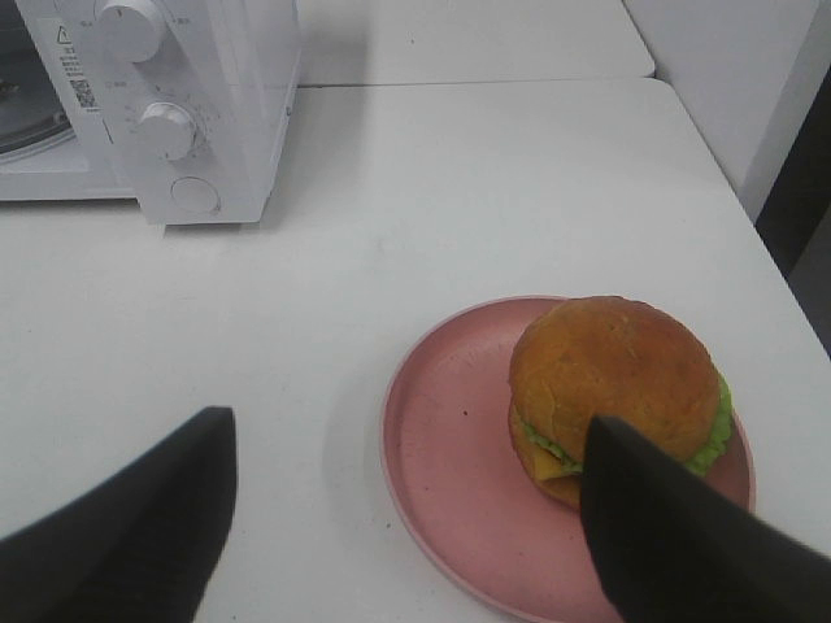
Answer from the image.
[request] Check which is nearer my gripper tips — the pink plate seen at (442, 454) or the burger seen at (610, 370).
[reply] The burger.
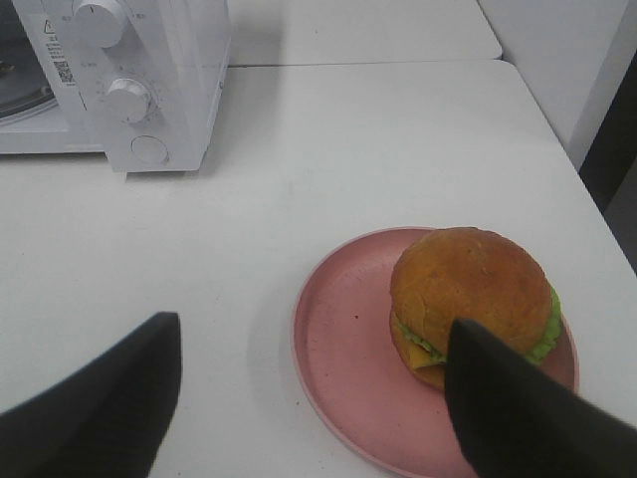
[request] Check which is nearer my gripper tips — the burger seen at (467, 289) or the pink plate seen at (343, 349).
[reply] The burger.
